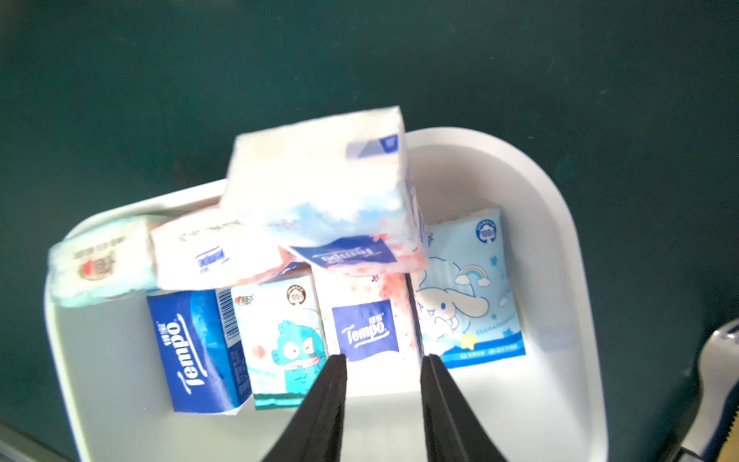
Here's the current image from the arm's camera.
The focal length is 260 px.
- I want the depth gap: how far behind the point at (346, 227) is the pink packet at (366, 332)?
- 6.7 centimeters
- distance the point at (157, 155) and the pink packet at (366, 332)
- 19.3 centimeters
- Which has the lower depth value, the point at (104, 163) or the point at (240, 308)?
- the point at (240, 308)
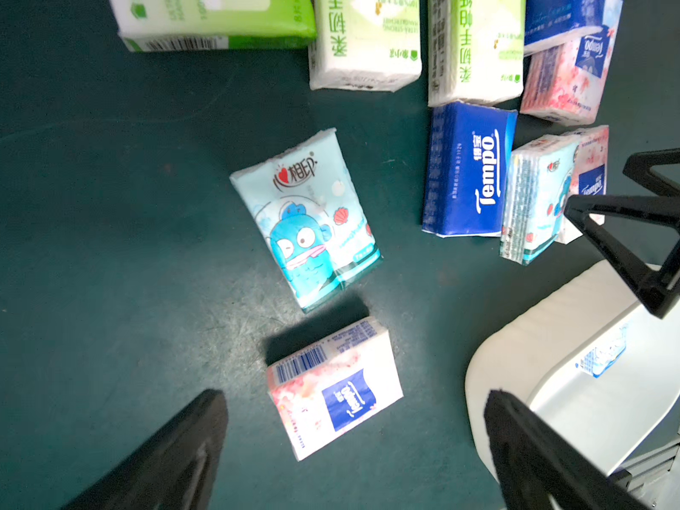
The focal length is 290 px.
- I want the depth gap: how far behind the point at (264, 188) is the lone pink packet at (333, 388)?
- 3.7 centimeters
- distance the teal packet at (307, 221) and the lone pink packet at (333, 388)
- 9.0 centimeters
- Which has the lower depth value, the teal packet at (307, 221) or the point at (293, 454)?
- the teal packet at (307, 221)
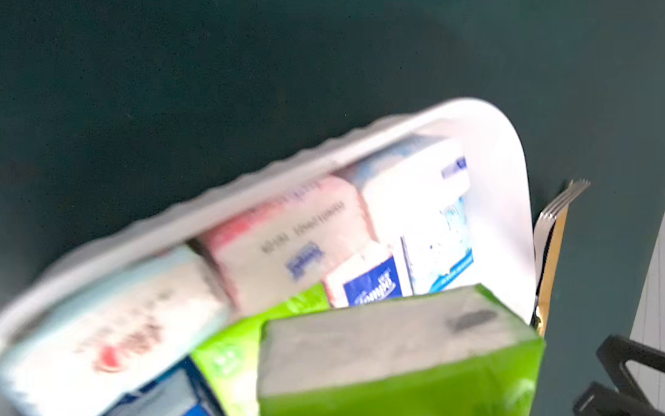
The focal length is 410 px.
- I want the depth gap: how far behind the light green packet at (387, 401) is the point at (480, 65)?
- 19.4 centimeters
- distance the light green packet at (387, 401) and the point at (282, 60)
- 17.0 centimeters
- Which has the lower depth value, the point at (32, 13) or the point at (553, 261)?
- the point at (32, 13)
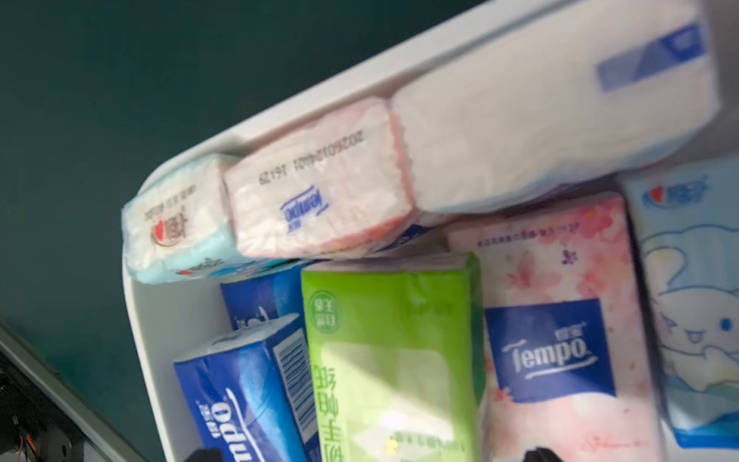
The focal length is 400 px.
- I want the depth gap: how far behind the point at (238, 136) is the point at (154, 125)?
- 11.9 centimeters
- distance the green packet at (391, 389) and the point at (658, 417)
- 7.7 centimeters
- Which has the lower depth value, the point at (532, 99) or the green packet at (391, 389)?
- the point at (532, 99)
